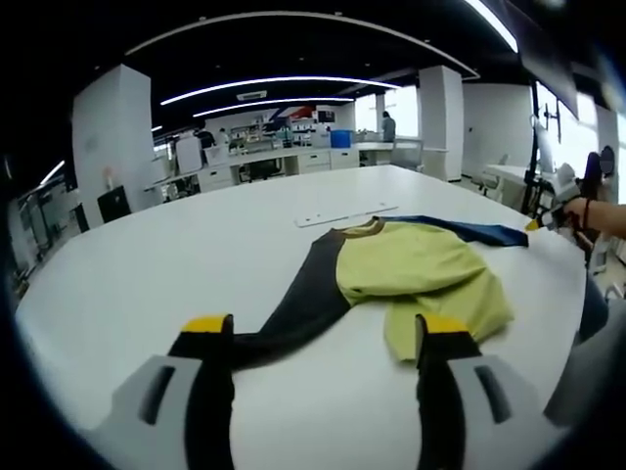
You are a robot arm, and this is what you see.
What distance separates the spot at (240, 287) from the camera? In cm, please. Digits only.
31.1
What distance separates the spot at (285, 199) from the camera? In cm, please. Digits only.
70.4
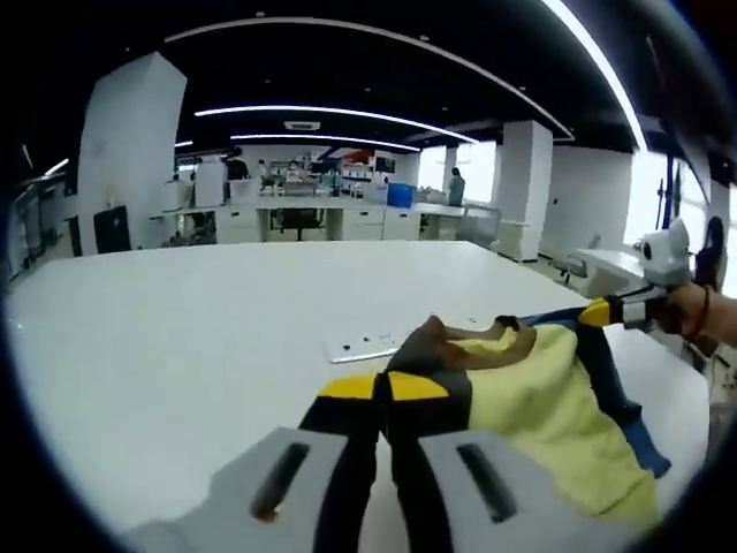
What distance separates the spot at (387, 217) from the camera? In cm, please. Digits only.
232.7
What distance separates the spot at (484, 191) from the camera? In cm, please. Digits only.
509.6
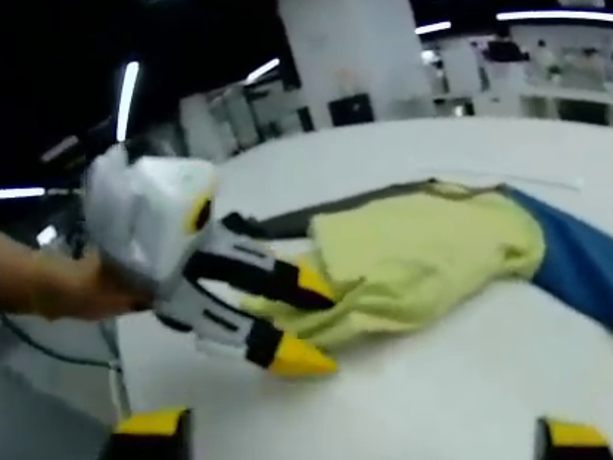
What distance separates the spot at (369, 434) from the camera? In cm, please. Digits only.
15.2
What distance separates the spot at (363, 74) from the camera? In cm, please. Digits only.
267.2
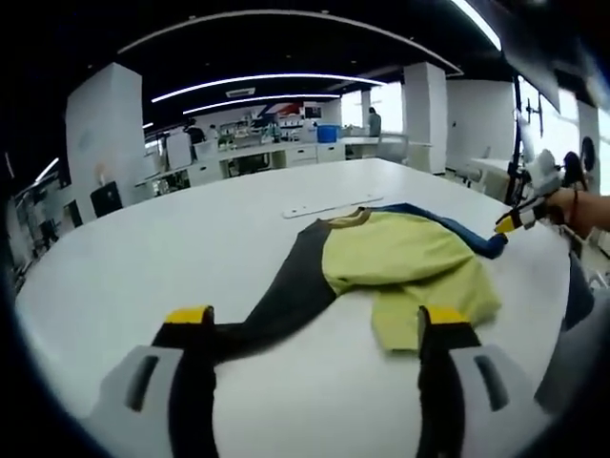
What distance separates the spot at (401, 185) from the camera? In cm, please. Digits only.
67.5
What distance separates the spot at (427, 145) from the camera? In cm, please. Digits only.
321.2
